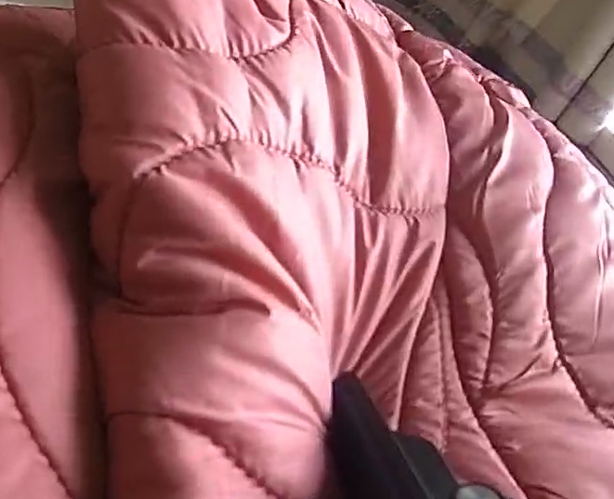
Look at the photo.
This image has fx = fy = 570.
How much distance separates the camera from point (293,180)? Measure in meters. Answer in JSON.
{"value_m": 0.109}
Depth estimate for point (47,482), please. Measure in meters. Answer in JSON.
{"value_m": 0.070}
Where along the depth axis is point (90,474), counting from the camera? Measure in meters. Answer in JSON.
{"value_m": 0.076}
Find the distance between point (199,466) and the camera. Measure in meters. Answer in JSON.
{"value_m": 0.076}
